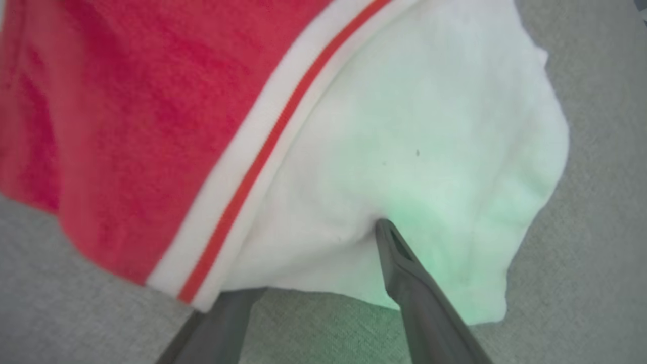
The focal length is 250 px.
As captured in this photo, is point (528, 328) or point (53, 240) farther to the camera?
point (528, 328)

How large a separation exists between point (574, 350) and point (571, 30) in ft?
0.642

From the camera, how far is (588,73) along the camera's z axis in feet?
0.449

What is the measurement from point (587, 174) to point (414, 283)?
149 millimetres

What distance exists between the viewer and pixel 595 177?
5.59 inches

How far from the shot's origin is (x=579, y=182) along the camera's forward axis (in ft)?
0.451

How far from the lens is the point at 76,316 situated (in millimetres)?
89

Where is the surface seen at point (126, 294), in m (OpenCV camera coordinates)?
(-0.073, 0.041, 0.091)

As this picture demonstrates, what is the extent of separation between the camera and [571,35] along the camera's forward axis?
132mm

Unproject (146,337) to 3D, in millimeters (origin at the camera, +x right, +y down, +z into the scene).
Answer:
(-68, 60, 94)

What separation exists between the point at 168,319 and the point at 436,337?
95 mm

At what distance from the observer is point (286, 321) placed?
0.337ft

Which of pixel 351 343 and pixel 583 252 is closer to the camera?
pixel 351 343

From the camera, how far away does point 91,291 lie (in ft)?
0.292

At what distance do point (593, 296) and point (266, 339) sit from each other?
20.2cm

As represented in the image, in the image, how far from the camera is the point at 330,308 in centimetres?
10.6

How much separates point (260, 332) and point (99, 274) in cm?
6.4

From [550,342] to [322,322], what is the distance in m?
0.144

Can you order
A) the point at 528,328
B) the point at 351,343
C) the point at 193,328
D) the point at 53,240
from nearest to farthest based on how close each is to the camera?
the point at 193,328 → the point at 53,240 → the point at 351,343 → the point at 528,328

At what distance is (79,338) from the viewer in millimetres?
90

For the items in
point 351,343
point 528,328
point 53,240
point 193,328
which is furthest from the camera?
point 528,328

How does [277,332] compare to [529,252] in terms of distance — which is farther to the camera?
[529,252]

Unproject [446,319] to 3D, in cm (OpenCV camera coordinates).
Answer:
(3.1, 3.4, 6.2)
